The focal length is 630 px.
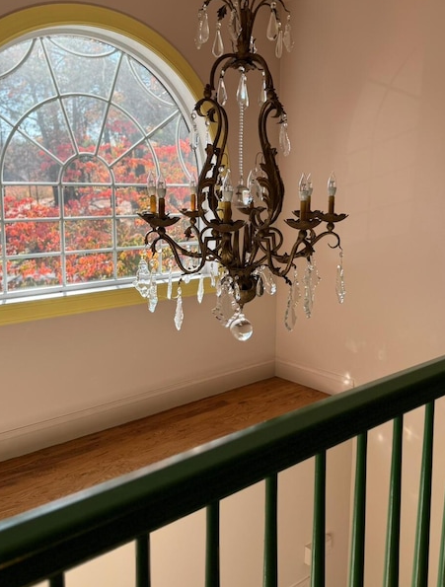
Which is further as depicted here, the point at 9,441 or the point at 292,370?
the point at 292,370

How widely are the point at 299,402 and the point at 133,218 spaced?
5.02ft

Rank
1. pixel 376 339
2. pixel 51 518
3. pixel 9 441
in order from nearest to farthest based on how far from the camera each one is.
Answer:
pixel 51 518, pixel 9 441, pixel 376 339

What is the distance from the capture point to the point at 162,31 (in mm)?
3478

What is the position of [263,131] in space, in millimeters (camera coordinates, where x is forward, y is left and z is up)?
(2353, -158, 616)

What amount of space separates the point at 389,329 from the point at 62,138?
2.14 metres

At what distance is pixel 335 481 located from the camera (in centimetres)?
372

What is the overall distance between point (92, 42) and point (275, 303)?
2067mm

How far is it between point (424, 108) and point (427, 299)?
3.51 feet

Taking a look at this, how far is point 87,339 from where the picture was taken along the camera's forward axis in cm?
346

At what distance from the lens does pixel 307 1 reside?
3857mm

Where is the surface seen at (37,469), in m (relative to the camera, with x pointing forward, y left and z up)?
(3.12, 0.88, -0.84)

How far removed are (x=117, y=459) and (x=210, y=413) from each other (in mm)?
740

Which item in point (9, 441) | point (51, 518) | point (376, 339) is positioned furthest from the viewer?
point (376, 339)

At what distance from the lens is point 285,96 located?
4115 millimetres

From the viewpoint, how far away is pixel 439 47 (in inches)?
128

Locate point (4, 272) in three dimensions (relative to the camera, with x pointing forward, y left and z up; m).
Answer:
(3.19, 1.08, 0.11)

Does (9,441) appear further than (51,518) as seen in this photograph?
Yes

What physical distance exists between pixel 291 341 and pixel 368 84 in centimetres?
177

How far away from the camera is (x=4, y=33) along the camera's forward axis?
2894 millimetres

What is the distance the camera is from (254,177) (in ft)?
7.77

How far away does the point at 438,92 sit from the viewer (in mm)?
3301
